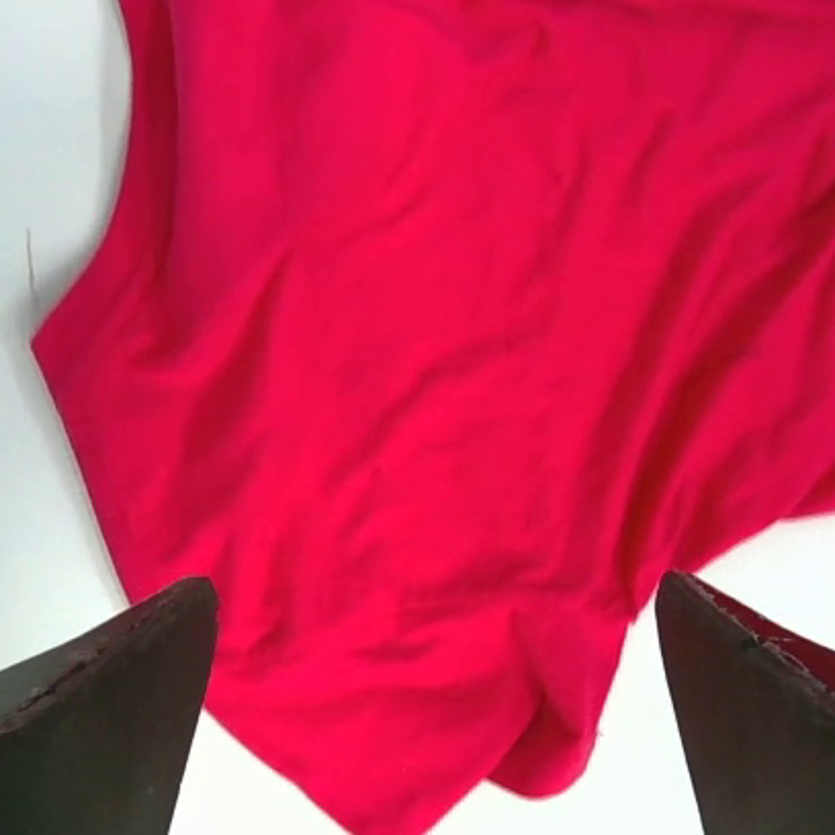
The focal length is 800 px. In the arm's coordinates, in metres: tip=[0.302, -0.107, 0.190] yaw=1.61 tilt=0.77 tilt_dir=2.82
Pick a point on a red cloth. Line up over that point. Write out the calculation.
Red cloth: at (479, 312)
Spot straight below the gripper: (298, 472)
Offset right in the image ~ 0.076 m
Offset up in the image ~ 0.061 m
Image right, in the arm's axes = (cos(yaw), sin(yaw)) = (cos(1.61), sin(1.61)) = (-0.039, 0.999)
Image up, in the arm's axes = (-sin(yaw), cos(yaw)) = (-0.999, -0.039)
Move = offset right * image right + offset up * image up = 0.076 * (-0.039, 0.999) + 0.061 * (-0.999, -0.039) = (-0.064, 0.074) m
Target = tip + move = (0.302, -0.107) + (-0.064, 0.074) = (0.238, -0.033) m
Distance to move = sqrt((-0.064)**2 + 0.074**2) = 0.098 m
Lined up to begin with (within 0.02 m)? 0.098 >= 0.02, so no
